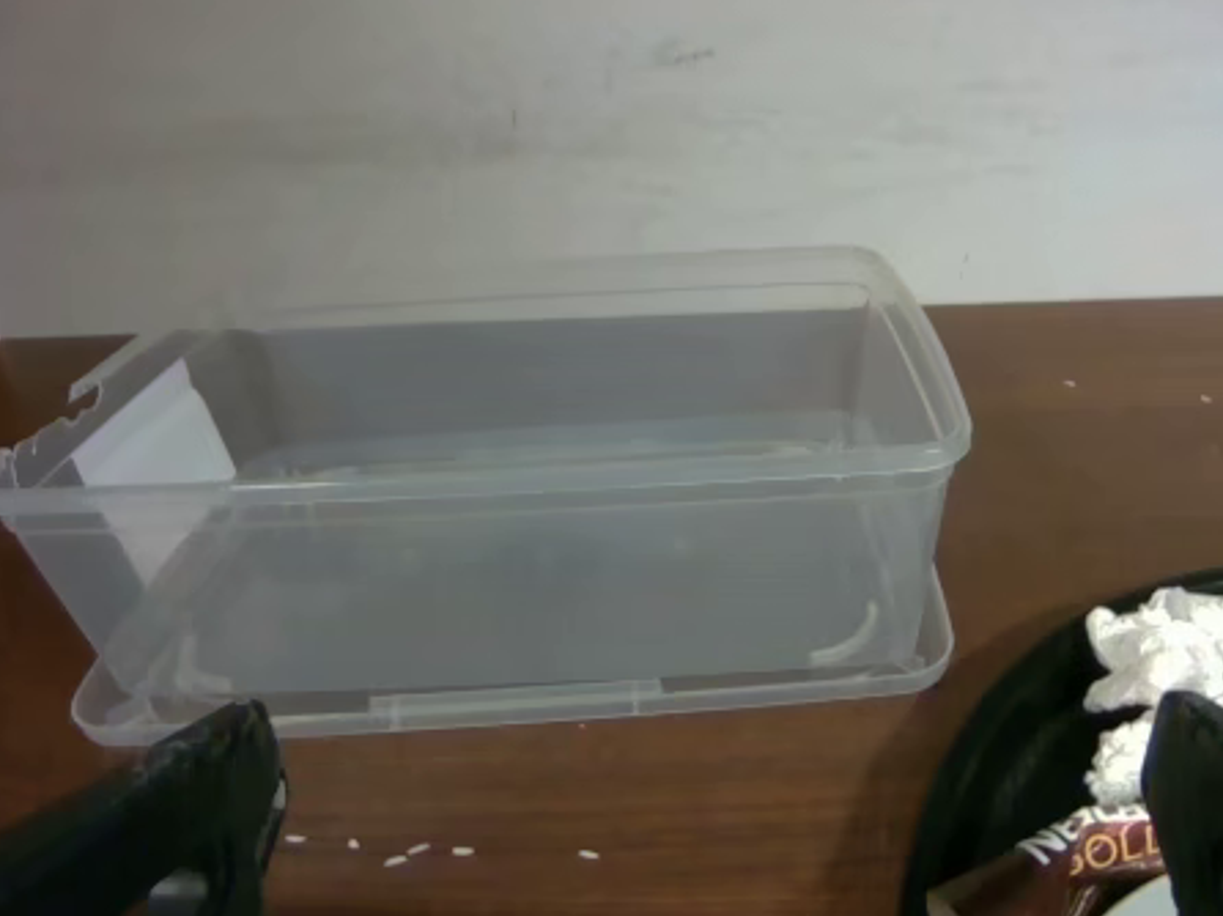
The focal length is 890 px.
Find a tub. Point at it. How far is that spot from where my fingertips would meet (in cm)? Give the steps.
Where the fingertips would meet: at (711, 745), depth ≈ 9.5 cm
Tub: at (503, 508), depth ≈ 27.0 cm
Forward = object depth − fingertip depth = 27.0 − 9.5 = 17.5 cm
Right of the fingertips ≈ -6.5 cm
Down from the fingertips ≈ -1.0 cm
Total distance = √(forward² + right² + down²) = √(17.5² + (-6.5)² + (-1.0)²) = 18.7 cm
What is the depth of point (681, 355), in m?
0.45
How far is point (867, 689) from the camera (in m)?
0.32
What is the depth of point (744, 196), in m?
0.59
